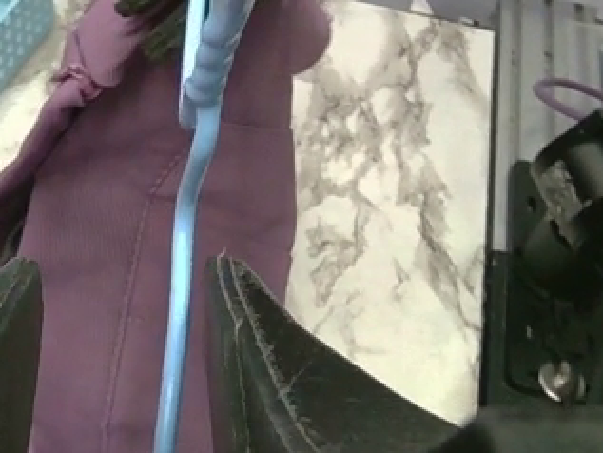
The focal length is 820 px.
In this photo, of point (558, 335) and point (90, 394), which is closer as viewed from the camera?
point (90, 394)

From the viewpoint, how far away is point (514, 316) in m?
0.62

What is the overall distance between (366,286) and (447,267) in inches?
2.66

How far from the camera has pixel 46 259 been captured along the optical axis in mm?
244

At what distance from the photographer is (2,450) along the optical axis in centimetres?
9.7

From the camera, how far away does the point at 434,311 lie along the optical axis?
61.8cm

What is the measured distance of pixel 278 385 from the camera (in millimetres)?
89

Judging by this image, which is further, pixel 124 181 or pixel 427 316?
pixel 427 316

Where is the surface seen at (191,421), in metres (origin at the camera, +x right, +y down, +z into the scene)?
(-0.032, 0.055, 0.233)

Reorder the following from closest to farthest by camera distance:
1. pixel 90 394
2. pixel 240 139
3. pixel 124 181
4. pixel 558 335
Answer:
pixel 90 394 → pixel 124 181 → pixel 240 139 → pixel 558 335

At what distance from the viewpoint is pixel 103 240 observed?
0.822ft

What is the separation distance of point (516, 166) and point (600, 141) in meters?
0.16

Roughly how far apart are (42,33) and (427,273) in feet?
1.22

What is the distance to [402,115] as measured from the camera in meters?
0.72

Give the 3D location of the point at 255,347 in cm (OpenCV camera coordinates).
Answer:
(-0.6, 1.4, 10.0)

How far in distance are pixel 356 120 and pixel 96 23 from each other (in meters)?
0.50

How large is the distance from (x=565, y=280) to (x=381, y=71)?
249 mm

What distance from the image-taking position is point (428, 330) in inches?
23.92

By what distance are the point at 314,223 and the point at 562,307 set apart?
7.20 inches

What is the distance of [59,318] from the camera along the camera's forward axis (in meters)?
0.24

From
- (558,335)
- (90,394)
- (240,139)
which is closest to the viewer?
(90,394)

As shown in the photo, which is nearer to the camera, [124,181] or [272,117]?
[124,181]

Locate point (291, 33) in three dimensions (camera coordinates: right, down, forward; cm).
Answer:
(-0.4, -6.2, 26.3)
